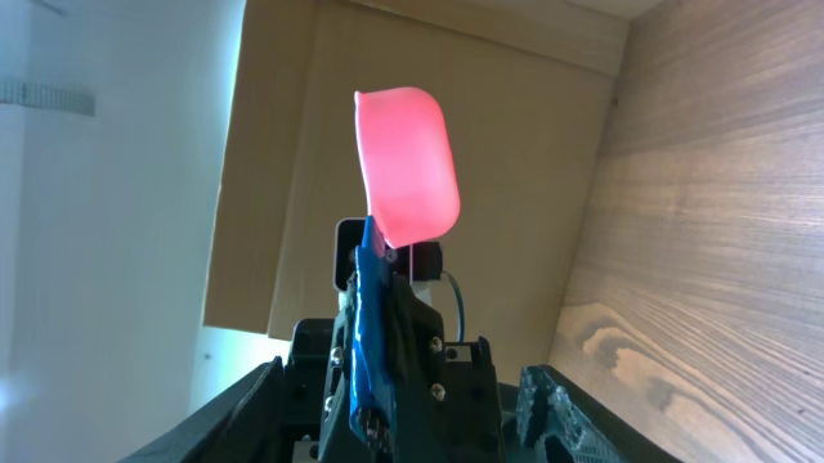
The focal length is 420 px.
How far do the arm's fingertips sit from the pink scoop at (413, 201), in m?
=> 0.082 m
